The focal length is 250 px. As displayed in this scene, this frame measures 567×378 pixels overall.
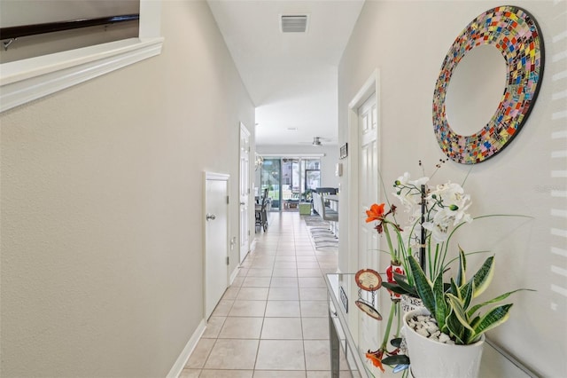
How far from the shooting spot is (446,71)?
919mm

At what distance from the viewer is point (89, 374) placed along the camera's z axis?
91cm

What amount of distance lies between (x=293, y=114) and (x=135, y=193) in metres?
5.04

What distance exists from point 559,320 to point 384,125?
4.19 feet

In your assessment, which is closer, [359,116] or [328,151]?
[359,116]

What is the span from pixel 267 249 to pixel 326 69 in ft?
10.6

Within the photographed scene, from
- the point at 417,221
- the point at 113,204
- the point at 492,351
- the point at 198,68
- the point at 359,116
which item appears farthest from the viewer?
the point at 359,116

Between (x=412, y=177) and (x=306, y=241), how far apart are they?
4.43m

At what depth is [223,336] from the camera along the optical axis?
2080 millimetres

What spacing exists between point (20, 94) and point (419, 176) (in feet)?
4.66

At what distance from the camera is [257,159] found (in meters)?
8.46

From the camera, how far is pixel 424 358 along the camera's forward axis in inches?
24.0

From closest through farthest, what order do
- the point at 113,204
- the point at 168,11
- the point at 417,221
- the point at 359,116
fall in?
the point at 417,221 → the point at 113,204 → the point at 168,11 → the point at 359,116

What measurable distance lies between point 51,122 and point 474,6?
53.9 inches

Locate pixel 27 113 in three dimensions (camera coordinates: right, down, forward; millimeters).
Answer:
(-705, -208, 696)

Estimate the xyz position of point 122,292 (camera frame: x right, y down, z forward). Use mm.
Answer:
(-703, 451, 1107)

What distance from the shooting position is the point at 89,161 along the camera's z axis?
920 mm

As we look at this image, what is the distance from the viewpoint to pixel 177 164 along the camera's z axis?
1.66 m

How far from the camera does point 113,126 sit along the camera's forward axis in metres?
1.05

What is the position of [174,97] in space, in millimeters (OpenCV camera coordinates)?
(-693, -581, 1604)

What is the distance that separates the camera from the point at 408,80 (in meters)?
1.27

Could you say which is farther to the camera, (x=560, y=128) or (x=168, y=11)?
(x=168, y=11)

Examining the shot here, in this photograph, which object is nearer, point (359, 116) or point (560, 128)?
point (560, 128)
